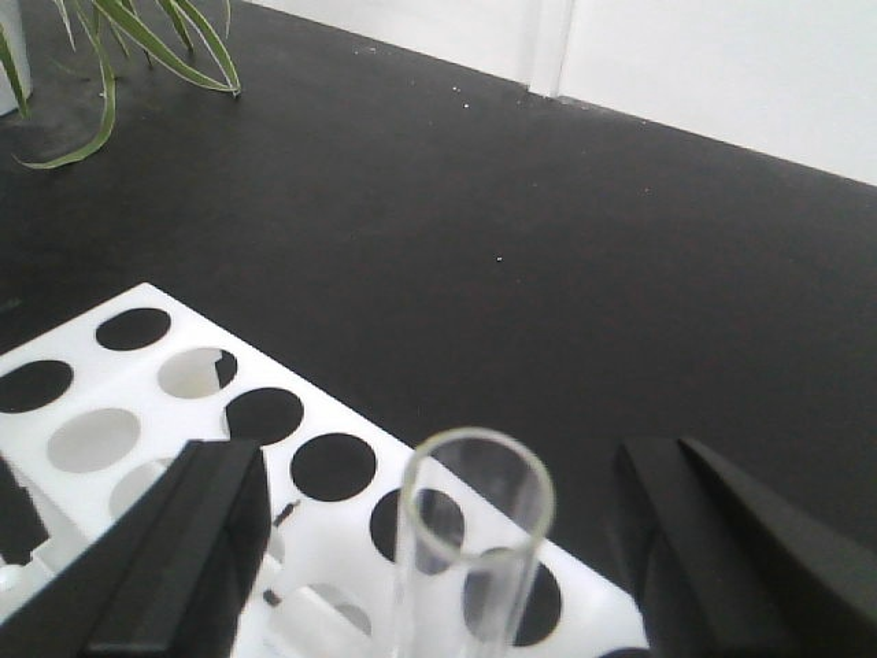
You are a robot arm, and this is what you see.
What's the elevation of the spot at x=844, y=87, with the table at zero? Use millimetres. 70
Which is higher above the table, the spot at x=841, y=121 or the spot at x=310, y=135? spot at x=841, y=121
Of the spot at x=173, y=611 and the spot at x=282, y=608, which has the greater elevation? spot at x=173, y=611
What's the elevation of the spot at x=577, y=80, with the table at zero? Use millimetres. 18
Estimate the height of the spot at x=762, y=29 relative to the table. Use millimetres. 98
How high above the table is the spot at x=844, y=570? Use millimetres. 184
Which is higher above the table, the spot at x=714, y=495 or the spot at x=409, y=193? spot at x=714, y=495
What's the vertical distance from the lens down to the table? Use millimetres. 250
